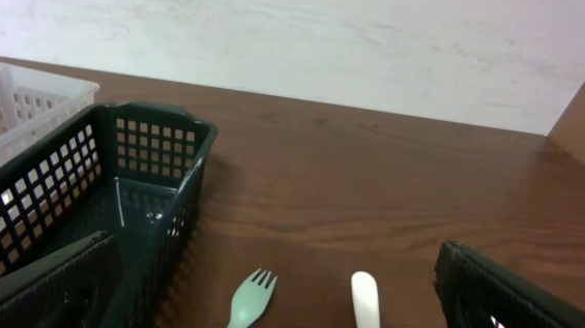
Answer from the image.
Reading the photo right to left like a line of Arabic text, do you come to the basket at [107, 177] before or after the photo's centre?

after

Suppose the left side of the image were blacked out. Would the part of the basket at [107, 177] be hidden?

yes

